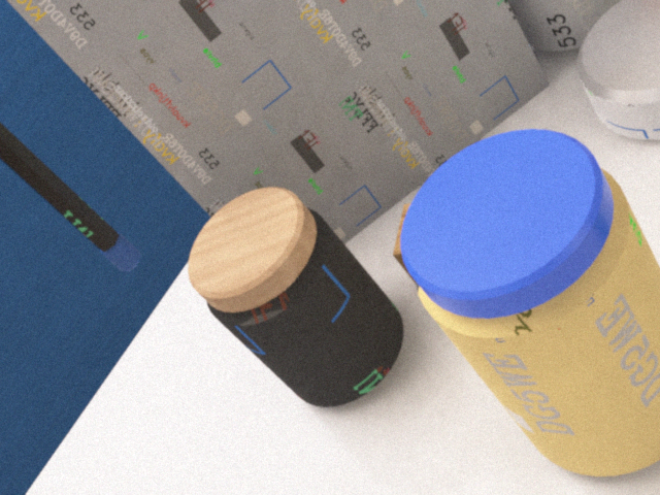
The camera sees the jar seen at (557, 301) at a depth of 31.6cm.
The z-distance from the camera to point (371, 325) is 46.5cm.
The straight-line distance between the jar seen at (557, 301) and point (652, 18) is 23.8cm.
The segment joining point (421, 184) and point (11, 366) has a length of 50.0cm.
